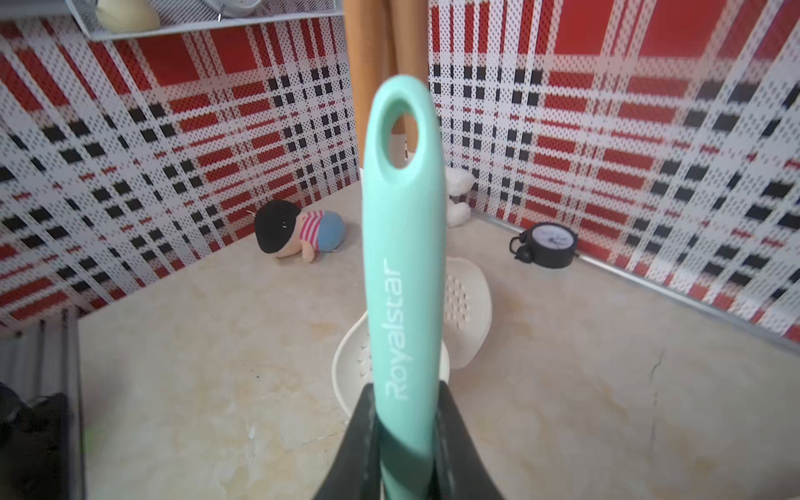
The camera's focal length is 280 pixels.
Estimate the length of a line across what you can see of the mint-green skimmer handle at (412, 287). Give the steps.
Real span ≈ 2.1 cm
Edges: (365, 287), (443, 287)
Span in the image = 443 - 365 = 78 px
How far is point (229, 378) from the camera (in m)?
0.41
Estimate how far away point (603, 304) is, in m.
0.46
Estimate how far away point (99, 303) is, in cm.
57.0
